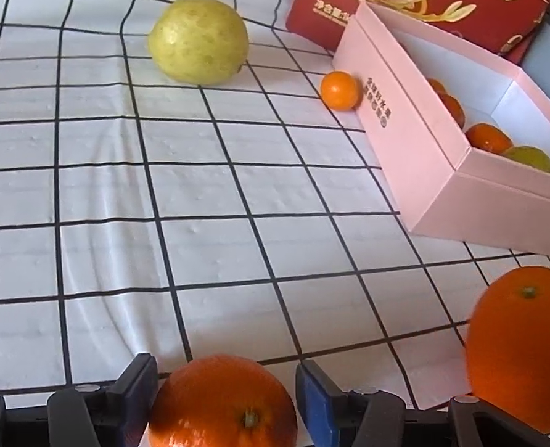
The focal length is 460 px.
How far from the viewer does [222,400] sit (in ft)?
0.377

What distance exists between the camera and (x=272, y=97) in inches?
12.59

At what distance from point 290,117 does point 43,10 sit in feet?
0.640

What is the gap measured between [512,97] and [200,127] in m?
0.335

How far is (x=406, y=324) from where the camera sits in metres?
0.219

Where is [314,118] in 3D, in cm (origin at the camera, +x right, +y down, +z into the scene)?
(2.9, -7.4, 31.9)

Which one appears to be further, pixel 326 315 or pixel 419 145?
pixel 419 145

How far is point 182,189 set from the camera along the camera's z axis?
23.0cm

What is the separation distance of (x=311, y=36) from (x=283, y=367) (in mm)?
331

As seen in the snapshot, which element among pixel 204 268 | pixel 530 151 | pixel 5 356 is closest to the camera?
pixel 5 356

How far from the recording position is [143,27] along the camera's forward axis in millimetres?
330

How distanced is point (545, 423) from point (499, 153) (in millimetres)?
223

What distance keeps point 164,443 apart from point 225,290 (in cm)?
9.2

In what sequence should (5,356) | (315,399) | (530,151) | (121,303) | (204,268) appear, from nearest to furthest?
(315,399) < (5,356) < (121,303) < (204,268) < (530,151)

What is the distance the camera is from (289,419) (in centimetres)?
12.0

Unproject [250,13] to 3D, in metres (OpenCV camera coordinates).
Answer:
(-0.018, -0.190, 0.386)

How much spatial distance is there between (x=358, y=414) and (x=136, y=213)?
0.149 m

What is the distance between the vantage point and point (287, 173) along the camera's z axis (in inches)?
10.48

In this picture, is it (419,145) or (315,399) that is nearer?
(315,399)

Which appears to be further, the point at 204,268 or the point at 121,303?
the point at 204,268

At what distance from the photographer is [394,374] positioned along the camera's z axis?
19.8cm

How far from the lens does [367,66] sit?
32.8cm

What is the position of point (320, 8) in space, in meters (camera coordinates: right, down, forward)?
(0.045, -0.198, 0.393)
